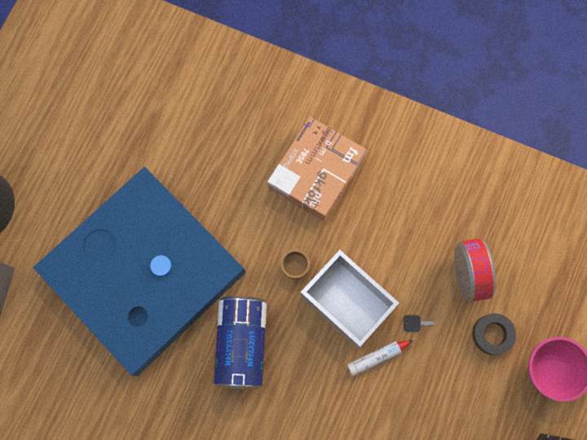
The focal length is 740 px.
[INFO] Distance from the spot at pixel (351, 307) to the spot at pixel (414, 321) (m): 0.091 m
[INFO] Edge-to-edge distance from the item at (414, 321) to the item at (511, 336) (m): 0.054 m
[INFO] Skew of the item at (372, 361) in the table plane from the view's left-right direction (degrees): 25°
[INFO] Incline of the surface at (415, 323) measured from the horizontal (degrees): 0°
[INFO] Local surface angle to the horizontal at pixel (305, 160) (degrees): 0°
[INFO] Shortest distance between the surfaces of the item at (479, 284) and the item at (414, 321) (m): 0.055 m
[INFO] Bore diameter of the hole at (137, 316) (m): 0.028 m
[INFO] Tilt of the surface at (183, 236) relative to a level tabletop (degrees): 0°
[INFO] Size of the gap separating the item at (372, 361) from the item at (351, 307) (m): 0.013 m
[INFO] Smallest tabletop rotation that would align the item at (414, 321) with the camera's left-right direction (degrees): 1°
